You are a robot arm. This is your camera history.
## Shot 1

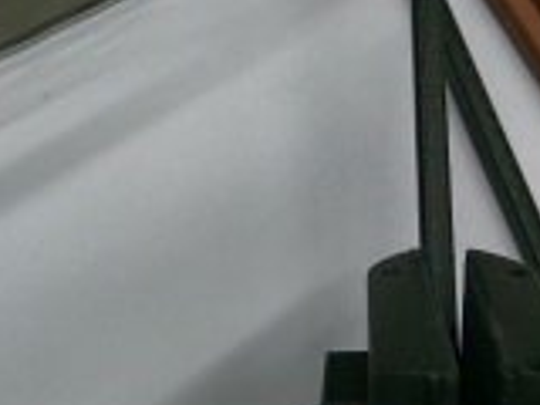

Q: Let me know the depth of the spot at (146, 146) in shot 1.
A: approx. 15.4 centimetres
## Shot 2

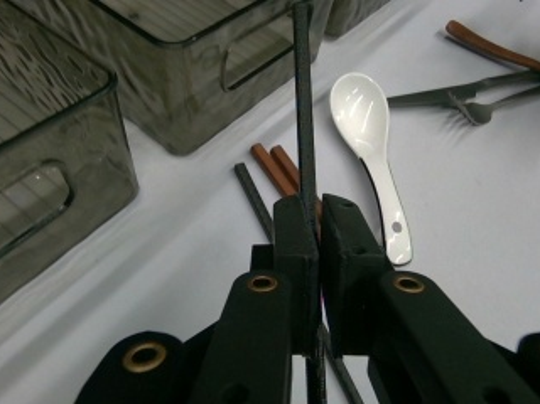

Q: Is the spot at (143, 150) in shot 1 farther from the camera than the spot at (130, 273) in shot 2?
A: nope
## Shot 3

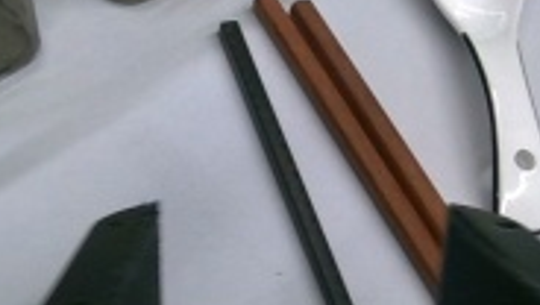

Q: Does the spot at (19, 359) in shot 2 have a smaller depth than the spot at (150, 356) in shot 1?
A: nope
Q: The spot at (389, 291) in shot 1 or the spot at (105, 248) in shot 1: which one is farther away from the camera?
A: the spot at (105, 248) in shot 1
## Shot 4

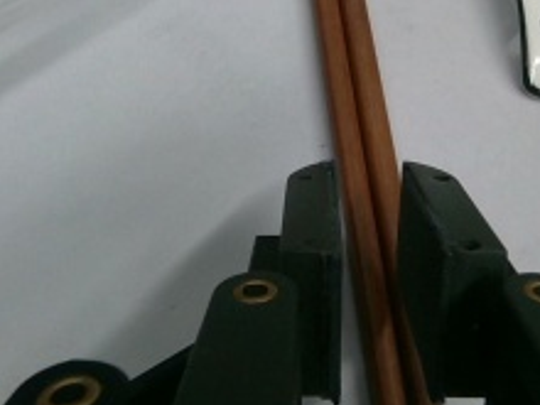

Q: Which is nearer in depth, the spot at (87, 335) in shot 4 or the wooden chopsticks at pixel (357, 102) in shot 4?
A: the spot at (87, 335) in shot 4
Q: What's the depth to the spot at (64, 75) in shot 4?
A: approx. 13.8 centimetres
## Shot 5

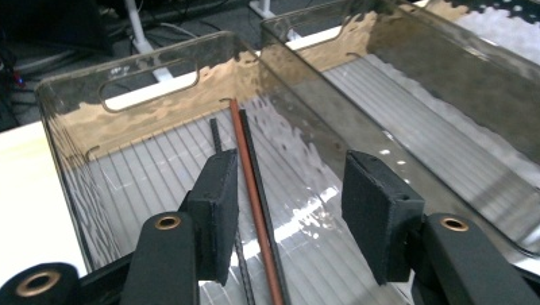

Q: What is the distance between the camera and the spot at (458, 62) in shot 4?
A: approx. 15.0 centimetres
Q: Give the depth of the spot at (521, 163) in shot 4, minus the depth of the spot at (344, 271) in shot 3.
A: -2.7 centimetres
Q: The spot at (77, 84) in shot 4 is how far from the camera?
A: approx. 13.7 centimetres
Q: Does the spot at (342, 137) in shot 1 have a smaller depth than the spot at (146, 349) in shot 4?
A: nope
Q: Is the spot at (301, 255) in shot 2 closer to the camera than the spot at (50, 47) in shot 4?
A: yep
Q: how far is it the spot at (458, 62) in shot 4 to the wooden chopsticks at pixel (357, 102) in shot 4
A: approx. 3.7 centimetres
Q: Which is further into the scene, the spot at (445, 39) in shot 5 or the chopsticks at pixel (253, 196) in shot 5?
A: the spot at (445, 39) in shot 5
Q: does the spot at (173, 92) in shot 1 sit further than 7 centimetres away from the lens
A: yep
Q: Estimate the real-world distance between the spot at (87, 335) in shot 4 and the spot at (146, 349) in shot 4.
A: approx. 1.2 centimetres
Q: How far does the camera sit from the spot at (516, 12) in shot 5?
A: approx. 37.2 centimetres
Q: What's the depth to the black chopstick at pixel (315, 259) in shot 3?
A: approx. 16.4 centimetres
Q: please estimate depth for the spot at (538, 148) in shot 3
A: approx. 18.5 centimetres
